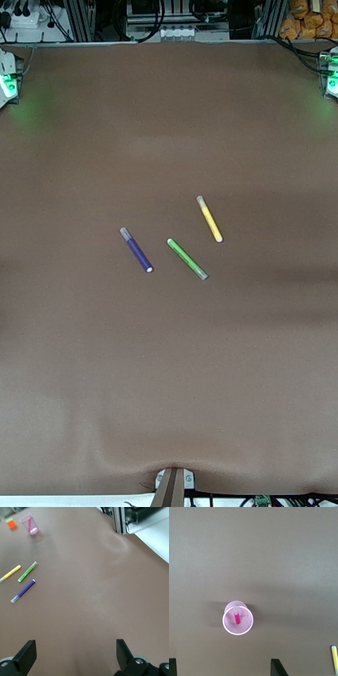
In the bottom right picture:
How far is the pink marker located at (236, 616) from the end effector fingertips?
My estimate: 33.7 cm.
